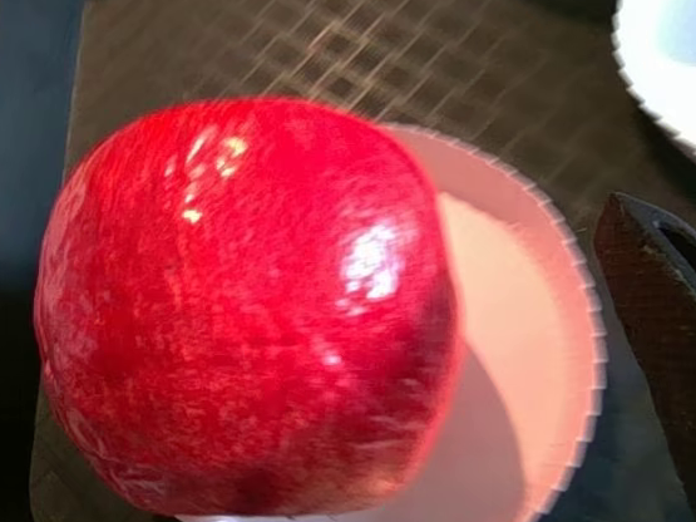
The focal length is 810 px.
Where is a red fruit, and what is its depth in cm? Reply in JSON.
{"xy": [250, 298], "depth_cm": 12.1}
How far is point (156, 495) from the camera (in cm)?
13.8
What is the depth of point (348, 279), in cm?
12.2
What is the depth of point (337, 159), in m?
0.129
